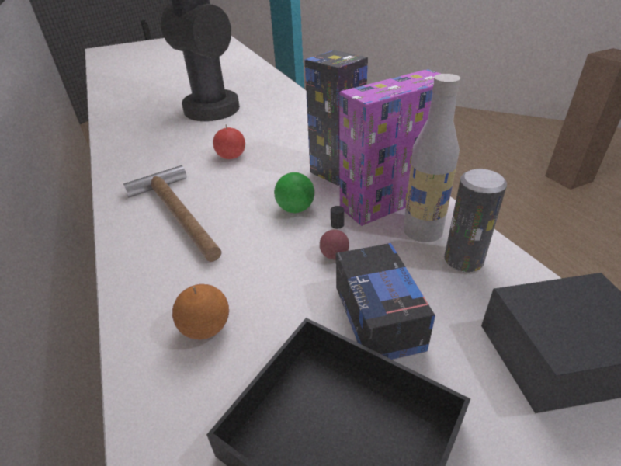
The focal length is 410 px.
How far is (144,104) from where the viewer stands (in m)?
1.123

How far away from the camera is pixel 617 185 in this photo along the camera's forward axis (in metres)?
2.251

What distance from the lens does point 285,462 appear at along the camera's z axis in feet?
1.225

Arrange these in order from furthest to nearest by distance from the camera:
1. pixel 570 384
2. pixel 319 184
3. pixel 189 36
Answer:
pixel 189 36 > pixel 319 184 > pixel 570 384

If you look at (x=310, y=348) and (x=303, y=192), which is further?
(x=303, y=192)

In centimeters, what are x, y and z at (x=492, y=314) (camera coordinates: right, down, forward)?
(20.2, 9.0, 45.8)

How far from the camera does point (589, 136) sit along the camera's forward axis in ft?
6.738

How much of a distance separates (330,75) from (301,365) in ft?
1.424

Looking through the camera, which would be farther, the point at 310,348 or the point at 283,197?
the point at 283,197

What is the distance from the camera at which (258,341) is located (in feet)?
1.588

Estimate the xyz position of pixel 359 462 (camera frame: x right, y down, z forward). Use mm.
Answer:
(44, 206, 371)

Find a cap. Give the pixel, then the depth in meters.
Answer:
(337, 217), 0.634 meters

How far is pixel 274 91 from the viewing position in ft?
3.815

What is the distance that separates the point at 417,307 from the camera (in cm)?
43.4

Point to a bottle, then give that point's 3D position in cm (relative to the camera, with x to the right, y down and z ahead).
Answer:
(433, 165), at (16.0, -8.8, 53.6)

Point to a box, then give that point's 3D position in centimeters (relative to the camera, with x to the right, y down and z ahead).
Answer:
[326, 106], at (2.6, -20.7, 67.7)

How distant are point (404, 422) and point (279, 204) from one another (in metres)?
0.377

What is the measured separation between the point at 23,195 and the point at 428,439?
823 millimetres

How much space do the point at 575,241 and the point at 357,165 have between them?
1.738m

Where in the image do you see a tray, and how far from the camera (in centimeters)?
[338, 409], 41.1 centimeters

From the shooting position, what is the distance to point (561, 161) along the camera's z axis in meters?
2.234
